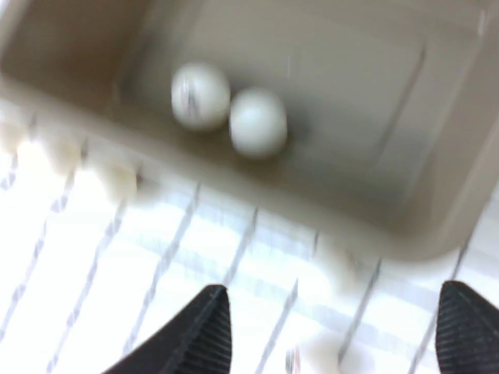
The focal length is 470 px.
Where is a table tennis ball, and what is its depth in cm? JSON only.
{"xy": [258, 118], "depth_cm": 30.6}
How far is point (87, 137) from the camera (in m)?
0.26
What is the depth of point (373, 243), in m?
0.24
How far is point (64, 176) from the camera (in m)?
0.35
